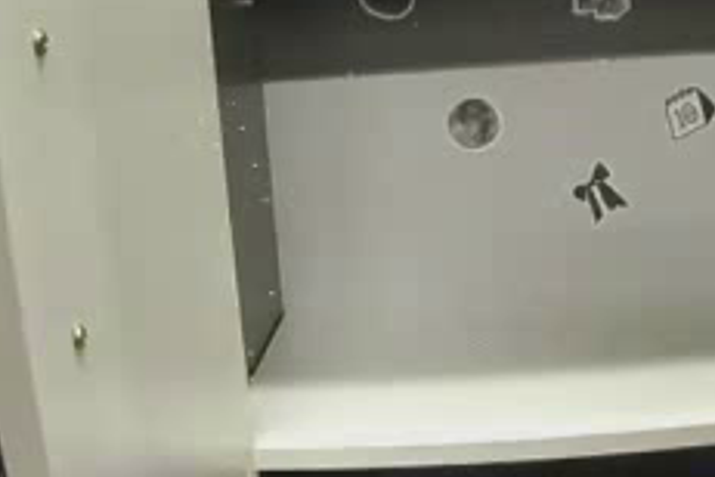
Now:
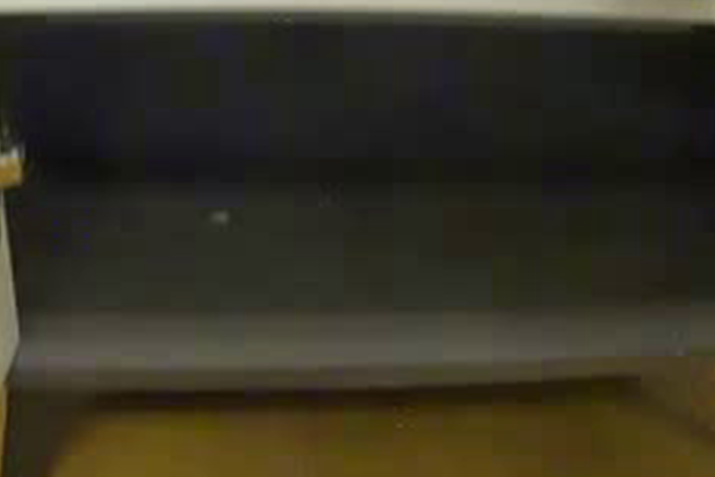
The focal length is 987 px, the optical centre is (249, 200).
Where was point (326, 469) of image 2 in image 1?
out of view
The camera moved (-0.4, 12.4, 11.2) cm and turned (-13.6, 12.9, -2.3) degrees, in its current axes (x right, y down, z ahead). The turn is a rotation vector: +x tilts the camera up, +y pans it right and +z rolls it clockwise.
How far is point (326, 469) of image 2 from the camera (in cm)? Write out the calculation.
In image 1: out of view, so can't triangulate
Depth ≈ 54.6 cm
